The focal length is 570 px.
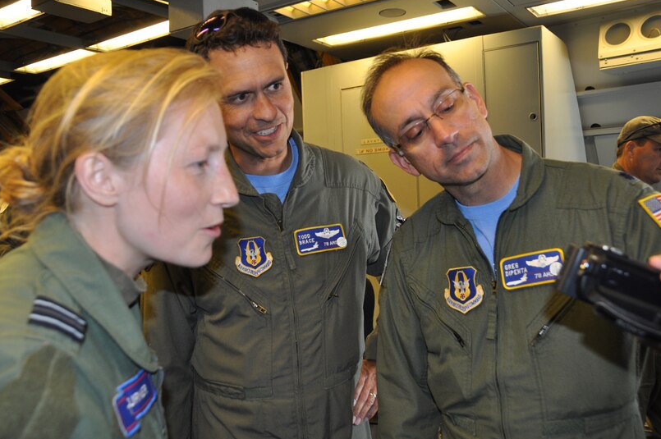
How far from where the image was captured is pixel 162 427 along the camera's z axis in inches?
44.6

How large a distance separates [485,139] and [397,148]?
0.97 ft

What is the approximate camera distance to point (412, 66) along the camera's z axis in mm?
1742

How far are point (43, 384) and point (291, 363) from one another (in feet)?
3.51

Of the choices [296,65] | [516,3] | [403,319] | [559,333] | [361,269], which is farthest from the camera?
[296,65]

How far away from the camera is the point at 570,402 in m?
1.39

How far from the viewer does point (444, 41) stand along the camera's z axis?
4402mm

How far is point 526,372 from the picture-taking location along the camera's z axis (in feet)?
4.66

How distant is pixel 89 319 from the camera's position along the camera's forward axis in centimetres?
96

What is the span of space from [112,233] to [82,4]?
2952mm

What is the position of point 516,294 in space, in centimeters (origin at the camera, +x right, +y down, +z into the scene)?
(48, 20, 148)

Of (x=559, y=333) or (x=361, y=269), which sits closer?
(x=559, y=333)

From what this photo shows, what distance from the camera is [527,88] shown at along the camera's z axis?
3725 millimetres

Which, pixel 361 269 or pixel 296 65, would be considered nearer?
pixel 361 269

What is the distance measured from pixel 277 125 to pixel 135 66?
0.82 metres

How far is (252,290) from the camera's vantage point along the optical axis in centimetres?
183

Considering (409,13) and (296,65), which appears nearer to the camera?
(409,13)

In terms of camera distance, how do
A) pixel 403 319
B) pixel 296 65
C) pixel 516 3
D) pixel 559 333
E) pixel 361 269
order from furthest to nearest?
pixel 296 65
pixel 516 3
pixel 361 269
pixel 403 319
pixel 559 333

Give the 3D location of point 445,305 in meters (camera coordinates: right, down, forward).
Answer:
(0.32, 0.24, 1.58)

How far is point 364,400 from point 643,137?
2.85 m

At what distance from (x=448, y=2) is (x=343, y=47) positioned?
126 centimetres

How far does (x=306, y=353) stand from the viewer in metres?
1.83

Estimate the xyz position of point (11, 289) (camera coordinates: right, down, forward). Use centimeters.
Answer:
(-49, 11, 88)
